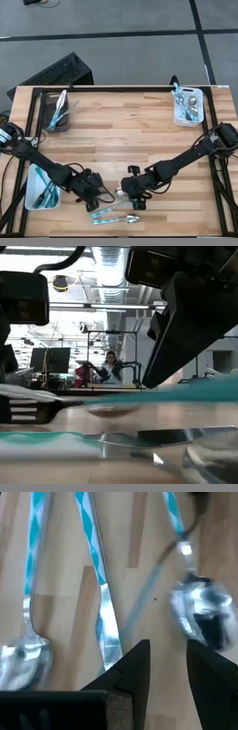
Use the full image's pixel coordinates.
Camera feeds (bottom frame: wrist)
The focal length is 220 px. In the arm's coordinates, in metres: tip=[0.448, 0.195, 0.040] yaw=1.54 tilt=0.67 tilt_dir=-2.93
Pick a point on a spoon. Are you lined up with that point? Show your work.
Spoon: at (202, 614)
Where the gripper would land, going straight down: (176, 655)
Gap right in the image ≈ 0.017 m
Gap up in the image ≈ 0.023 m
Image right, in the arm's axes = (cos(yaw), sin(yaw)) = (cos(1.54), sin(1.54)) = (0.031, 1.000)
Image up, in the arm's axes = (-sin(yaw), cos(yaw)) = (-1.000, 0.031)
Move = gap right × image right + gap up × image up = 0.017 × (0.031, 1.000) + 0.023 × (-1.000, 0.031) = (-0.022, 0.018) m
New position = tip + move = (0.448, 0.195) + (-0.022, 0.018) = (0.426, 0.213) m
Length of the move = √((-0.022)² + 0.018²) = 0.028 m
Lined up (within 0.02 m)? 0.028 ≥ 0.02, so no
